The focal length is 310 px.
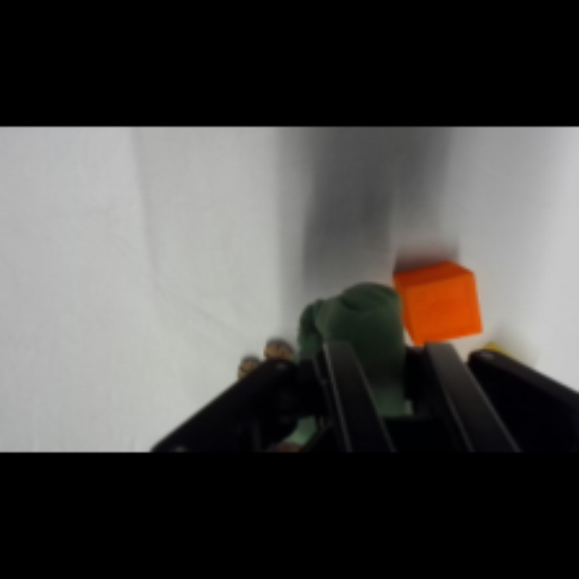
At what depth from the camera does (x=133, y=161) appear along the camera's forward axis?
30.5 cm

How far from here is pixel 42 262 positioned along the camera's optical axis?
34.3cm

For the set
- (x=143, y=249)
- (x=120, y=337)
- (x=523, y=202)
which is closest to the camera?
(x=523, y=202)

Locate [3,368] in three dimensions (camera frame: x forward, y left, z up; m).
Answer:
(0.387, 0.355, -0.093)

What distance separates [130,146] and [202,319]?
7.30 inches

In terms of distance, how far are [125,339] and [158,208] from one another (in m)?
0.16

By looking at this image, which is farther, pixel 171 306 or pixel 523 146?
pixel 171 306

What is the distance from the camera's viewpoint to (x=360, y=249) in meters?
0.31

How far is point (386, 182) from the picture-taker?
289 mm

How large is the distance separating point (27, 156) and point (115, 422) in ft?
1.03

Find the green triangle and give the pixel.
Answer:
(352, 326)

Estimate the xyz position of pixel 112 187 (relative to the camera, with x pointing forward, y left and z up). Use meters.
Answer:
(0.314, 0.179, 0.107)

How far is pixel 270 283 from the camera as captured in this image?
32.5cm

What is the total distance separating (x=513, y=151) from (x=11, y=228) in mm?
502

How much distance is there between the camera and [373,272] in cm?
31.2

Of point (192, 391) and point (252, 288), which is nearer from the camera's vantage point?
point (252, 288)

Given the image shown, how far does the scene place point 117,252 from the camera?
0.33m

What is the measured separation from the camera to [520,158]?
0.27m
